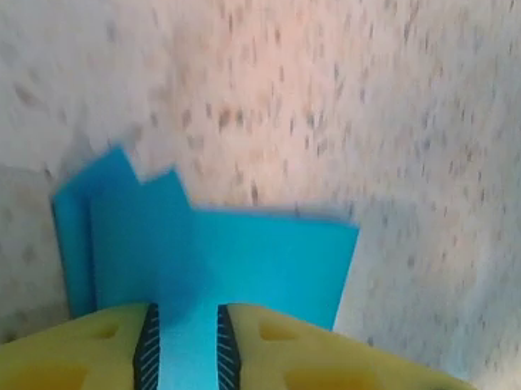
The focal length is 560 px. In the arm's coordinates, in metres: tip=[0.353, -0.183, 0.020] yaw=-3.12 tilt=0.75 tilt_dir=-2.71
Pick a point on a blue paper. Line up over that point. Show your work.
Blue paper: pixel (209, 255)
Spot straight below the gripper: (158, 309)
Error right in the image ≈ 0.014 m
Error up in the image ≈ 0.006 m
Image right, in the arm's axes = (cos(yaw), sin(yaw)) = (cos(-3.12), sin(-3.12)) = (-1.000, -0.022)
Image up, in the arm's axes = (-sin(yaw), cos(yaw)) = (0.022, -1.000)
Move = error right × image right + error up × image up = 0.014 × (-1.000, -0.022) + 0.006 × (0.022, -1.000) = (-0.014, -0.006) m
Target = tip + move = (0.353, -0.183) + (-0.014, -0.006) = (0.339, -0.189) m
Distance to move = √((-0.014)² + (-0.006)²) = 0.015 m
Lined up to begin with (within 0.02 m)? 0.015 < 0.02, so yes
